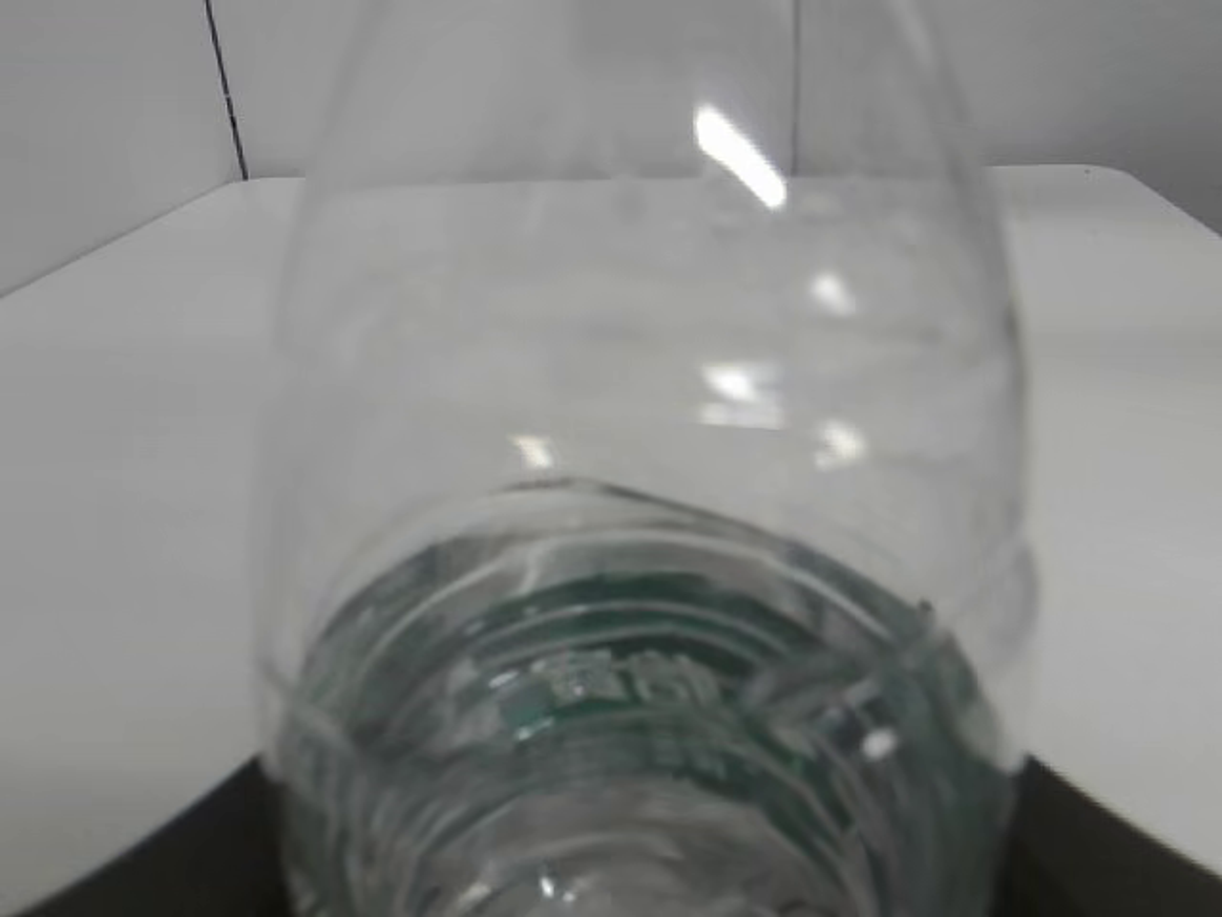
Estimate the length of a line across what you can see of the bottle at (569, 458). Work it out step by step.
Actual span ≈ 24.3 cm
Edges: (260, 458), (1024, 458)
Apparent span = 1024 - 260 = 764 px
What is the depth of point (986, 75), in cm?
61.2
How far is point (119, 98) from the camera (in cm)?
55.6
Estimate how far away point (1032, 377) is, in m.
0.343
